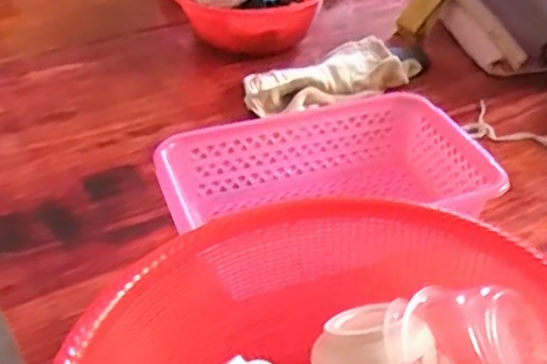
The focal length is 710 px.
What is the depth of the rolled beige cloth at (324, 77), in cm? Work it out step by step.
Opposite edges: (246, 107), (415, 60)
Actual size ≈ 24.2 cm
Apparent size = √((415 - 246)² + (107 - 60)²) = 175 px
Depth = focal length × actual size / apparent size = 710 × 24.2 / 175 = 98.2 cm
